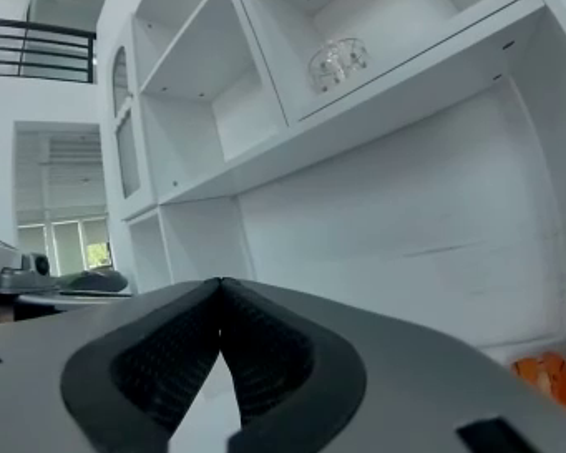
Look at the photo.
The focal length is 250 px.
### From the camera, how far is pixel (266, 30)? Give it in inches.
Around 11.1 in

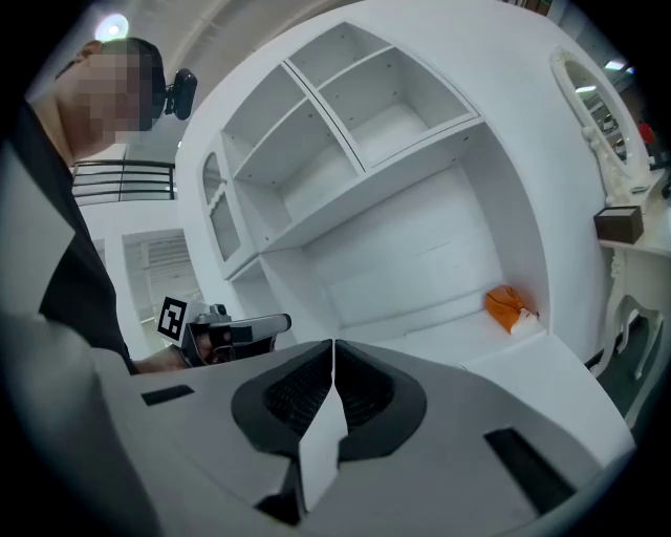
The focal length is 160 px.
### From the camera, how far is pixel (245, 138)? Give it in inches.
Around 23.7 in

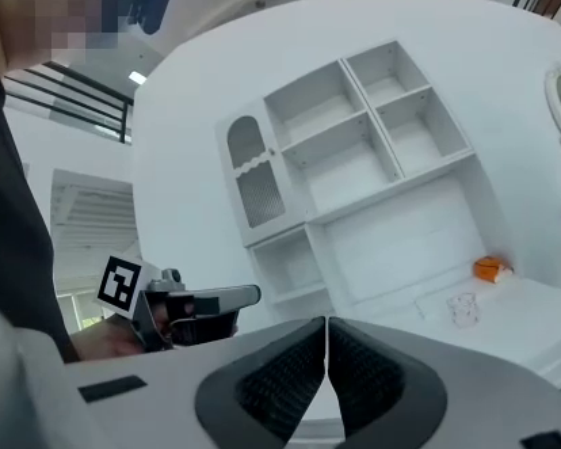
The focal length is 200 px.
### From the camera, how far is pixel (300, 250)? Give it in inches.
Around 41.8 in

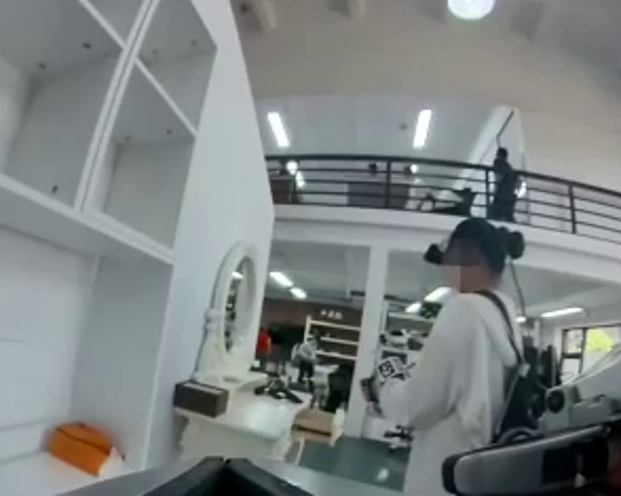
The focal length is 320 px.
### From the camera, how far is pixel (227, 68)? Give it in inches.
Around 58.3 in

